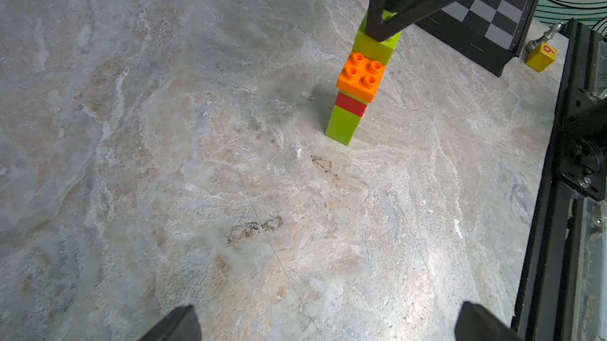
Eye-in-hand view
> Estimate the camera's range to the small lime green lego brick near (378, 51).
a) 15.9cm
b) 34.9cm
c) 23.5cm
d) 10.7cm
c) 23.5cm
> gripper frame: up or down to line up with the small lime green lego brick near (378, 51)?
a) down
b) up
b) up
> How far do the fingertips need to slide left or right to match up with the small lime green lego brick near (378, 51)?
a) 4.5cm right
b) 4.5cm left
a) 4.5cm right
